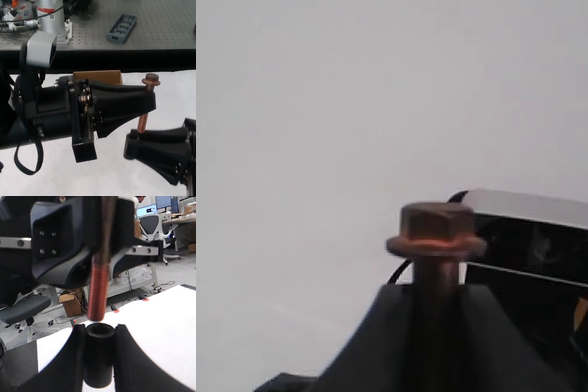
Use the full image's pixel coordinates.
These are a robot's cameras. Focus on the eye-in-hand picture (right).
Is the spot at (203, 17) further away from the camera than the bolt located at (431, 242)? yes
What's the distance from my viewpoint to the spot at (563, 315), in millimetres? 217 millimetres
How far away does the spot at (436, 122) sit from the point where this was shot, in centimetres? 62.5 centimetres
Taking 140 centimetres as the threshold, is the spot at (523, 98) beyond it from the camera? no
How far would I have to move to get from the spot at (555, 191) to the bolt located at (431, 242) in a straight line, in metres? 0.550 metres
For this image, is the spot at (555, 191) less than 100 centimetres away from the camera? yes
